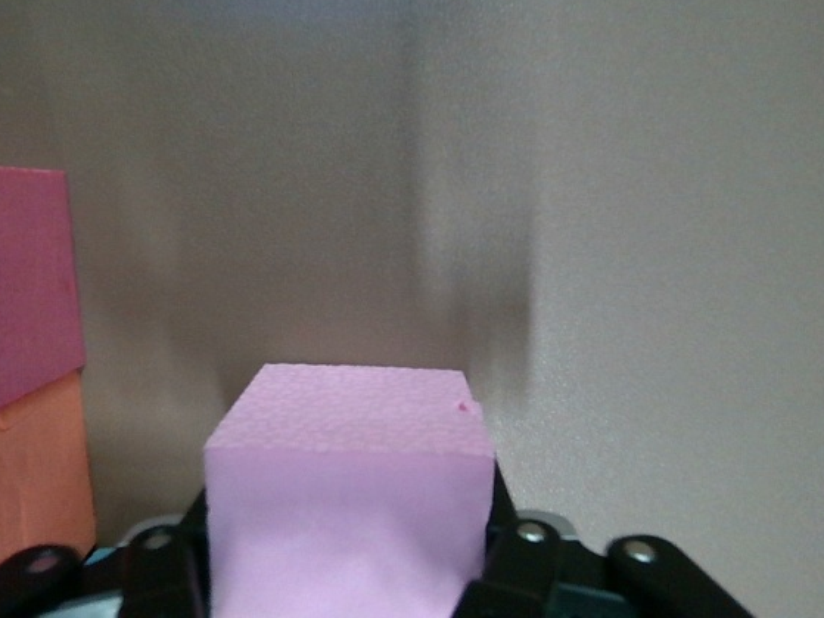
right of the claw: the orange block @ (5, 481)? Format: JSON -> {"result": false}
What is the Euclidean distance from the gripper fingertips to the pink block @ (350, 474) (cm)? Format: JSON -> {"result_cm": 5}
